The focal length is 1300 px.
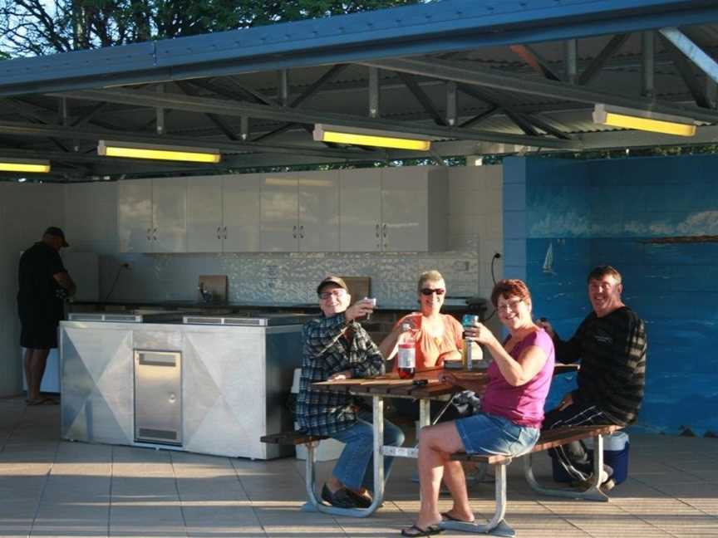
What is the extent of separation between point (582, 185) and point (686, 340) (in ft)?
4.93

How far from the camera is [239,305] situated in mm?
12953

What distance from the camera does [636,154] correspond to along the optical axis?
1231 cm

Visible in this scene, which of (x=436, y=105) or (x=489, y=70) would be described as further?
(x=436, y=105)

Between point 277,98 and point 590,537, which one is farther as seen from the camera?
point 277,98

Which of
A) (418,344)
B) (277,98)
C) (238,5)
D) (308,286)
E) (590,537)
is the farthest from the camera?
(238,5)

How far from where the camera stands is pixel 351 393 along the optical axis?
708cm

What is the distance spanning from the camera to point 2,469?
28.7ft

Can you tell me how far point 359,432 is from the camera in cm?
737

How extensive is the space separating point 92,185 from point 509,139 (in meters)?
5.41

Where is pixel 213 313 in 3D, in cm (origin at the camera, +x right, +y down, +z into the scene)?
(-141, 43, 1262)

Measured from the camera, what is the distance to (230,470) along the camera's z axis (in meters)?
8.62

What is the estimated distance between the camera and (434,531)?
6715mm

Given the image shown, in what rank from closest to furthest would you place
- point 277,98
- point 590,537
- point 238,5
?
1. point 590,537
2. point 277,98
3. point 238,5

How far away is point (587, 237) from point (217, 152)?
327 centimetres

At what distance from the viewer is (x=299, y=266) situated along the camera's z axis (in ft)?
42.3

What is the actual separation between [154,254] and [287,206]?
200 centimetres

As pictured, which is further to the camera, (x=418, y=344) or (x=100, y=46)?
(x=100, y=46)

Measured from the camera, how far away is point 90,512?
7.34 meters

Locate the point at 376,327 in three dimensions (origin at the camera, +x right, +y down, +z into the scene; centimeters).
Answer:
(15, 51, 1140)

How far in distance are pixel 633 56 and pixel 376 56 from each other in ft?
9.48

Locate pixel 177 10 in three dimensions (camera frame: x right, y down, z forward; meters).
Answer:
(-2.78, -3.97, 19.97)

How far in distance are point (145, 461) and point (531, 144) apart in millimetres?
4215
